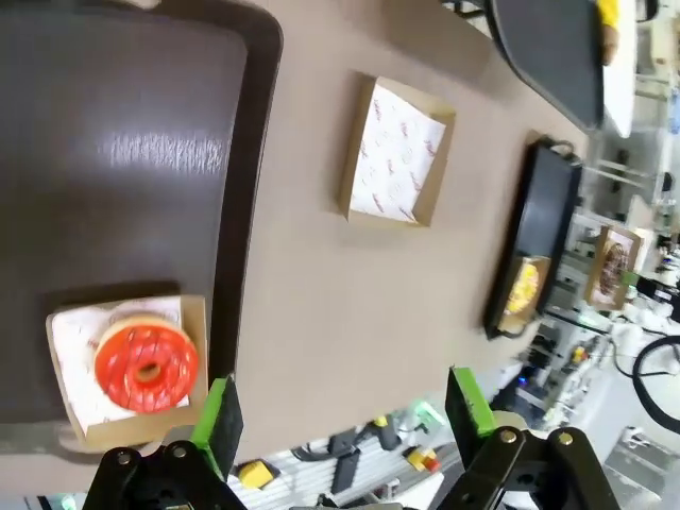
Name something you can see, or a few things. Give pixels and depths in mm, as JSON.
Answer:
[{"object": "red donut", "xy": [145, 368], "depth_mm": 280}]

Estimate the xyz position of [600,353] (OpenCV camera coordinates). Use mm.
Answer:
(1952, 694, 2354)

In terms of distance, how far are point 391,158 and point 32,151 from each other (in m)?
0.350

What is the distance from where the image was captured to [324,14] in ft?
1.004

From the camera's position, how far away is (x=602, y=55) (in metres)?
0.443

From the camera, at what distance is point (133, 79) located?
233 mm

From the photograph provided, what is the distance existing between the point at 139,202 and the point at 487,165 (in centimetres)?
46.3

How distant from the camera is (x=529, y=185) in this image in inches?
22.74

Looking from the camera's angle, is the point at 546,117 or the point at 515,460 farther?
the point at 546,117

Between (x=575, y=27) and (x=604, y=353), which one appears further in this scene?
(x=604, y=353)

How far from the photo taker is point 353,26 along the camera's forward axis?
327 mm

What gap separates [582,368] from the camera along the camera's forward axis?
2.219m

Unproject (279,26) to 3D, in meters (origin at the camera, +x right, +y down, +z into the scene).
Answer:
(-0.046, -0.183, 0.259)

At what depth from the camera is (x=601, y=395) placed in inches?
95.57

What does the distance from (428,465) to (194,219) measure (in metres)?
1.020

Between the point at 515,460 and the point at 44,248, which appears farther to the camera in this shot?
the point at 44,248

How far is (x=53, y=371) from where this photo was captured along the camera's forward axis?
259 mm

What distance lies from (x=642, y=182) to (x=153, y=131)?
204.27 inches
